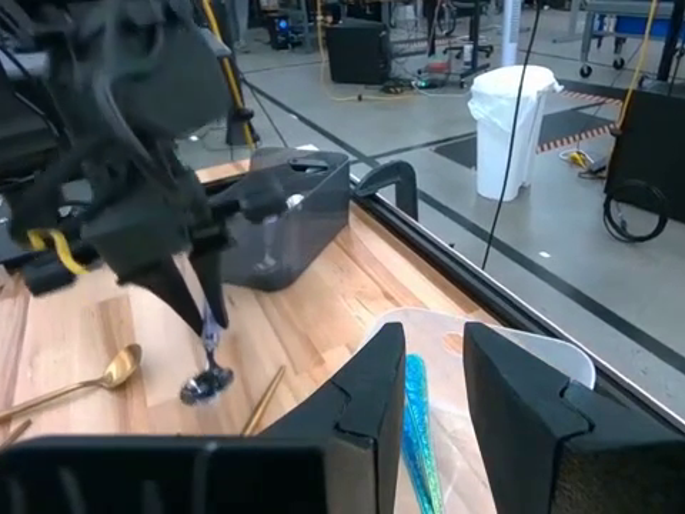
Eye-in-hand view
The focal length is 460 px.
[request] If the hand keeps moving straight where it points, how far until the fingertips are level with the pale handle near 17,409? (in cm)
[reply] Looks like 19.7cm.
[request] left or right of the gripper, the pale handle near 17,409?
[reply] Left!
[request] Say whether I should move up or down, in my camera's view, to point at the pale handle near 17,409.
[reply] Shift down.
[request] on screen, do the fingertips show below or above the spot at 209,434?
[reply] In the camera image, the fingertips are above the spot at 209,434.
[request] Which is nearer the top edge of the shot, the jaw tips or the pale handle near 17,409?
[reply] The jaw tips are nearer the top of the shot than the pale handle near 17,409.
